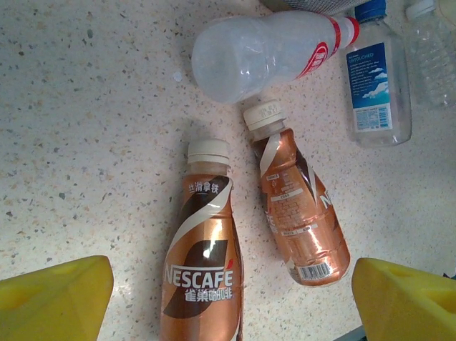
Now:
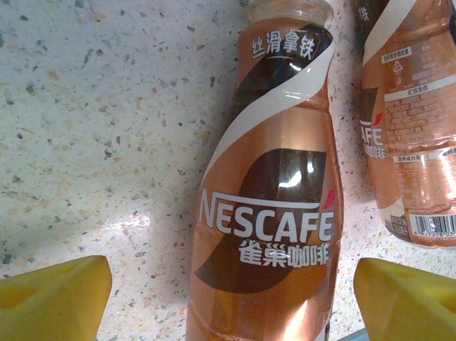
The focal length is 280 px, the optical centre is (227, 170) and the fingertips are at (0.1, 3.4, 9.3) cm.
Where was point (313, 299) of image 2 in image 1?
[225, 318]
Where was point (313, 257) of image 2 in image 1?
[222, 295]
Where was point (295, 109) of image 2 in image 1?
[210, 219]
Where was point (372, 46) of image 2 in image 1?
[262, 170]
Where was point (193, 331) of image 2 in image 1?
out of view
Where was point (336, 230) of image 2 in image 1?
[236, 280]
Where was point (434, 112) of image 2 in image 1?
[294, 208]
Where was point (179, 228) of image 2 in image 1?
[153, 287]
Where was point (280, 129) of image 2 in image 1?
[203, 230]
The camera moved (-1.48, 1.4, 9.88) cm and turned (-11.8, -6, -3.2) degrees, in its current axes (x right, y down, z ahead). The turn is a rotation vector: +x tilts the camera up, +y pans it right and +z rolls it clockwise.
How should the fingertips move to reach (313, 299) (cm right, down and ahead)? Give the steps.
In image 1: (225, 318)
Lens distortion: small
With the camera's turn undone = (225, 318) rotated by (11.8, 6, 3.2) degrees = (247, 251)
Parallax in x = 247 − 313 = -66 px
Pixels from centre = 247 − 227 = 20 px
Depth = (focal length × move right − pixels from centre × move ahead) / parallax = (280 × (-1.48) − 20 × 9.88) / (-66) = (-414.4 − 197.6) / (-66) = -612 / (-66) = 9.3 cm
Right of the camera = (x − centre x) × depth / focal length = (313 − 227) × 9.3 / 280 = 2.9 cm
Down from the camera = (y − centre y) × depth / focal length = (299 − 170) × 9.3 / 280 = 4.3 cm
Offset = (right, down, depth) − fingertips = (2.9, 4.3, 9.3) − (0.1, 3.4, 9.3) = (2.8, 0.9, 0.0) cm
Would closing now pinch that exact spot? maybe
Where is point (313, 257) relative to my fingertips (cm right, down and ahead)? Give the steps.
In image 1: (222, 295)
Lens distortion: small
With the camera's turn undone = (222, 295) rotated by (11.8, 6, 3.2) degrees = (246, 231)
Parallax in x = 246 − 313 = -67 px
Pixels from centre = 246 − 227 = 19 px
Depth = (focal length × move right − pixels from centre × move ahead) / parallax = (280 × (-1.48) − 19 × 9.88) / (-67) = (-414.4 − 187.72) / (-67) = -602.12 / (-67) = 9.0 cm
Right of the camera = (x − centre x) × depth / focal length = (313 − 227) × 9.0 / 280 = 2.8 cm
Down from the camera = (y − centre y) × depth / focal length = (257 − 170) × 9.0 / 280 = 2.8 cm
Offset = (right, down, depth) − fingertips = (2.8, 2.8, 9.0) − (0.1, 3.4, 9.3) = (2.7, -0.6, -0.3) cm
Would closing now pinch that exact spot? maybe
